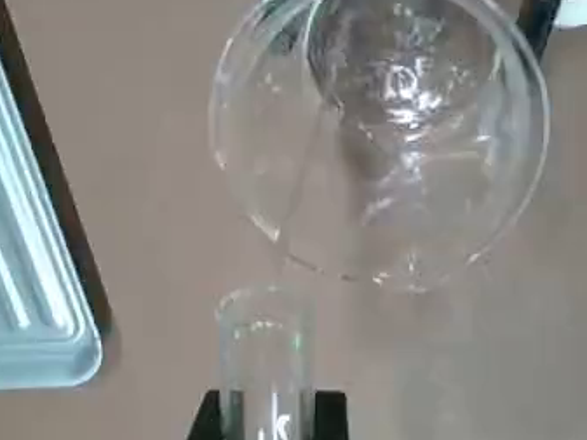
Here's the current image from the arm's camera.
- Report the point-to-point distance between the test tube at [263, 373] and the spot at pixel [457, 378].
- 7 inches
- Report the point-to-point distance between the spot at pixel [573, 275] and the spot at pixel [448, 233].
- 5 inches
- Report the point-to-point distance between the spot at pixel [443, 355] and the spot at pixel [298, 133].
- 6 inches
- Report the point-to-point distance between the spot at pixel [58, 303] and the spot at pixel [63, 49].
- 5 inches
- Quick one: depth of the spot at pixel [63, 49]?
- 11 inches
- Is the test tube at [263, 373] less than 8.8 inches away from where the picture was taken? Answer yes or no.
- yes
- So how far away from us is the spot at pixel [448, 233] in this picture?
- 7 inches
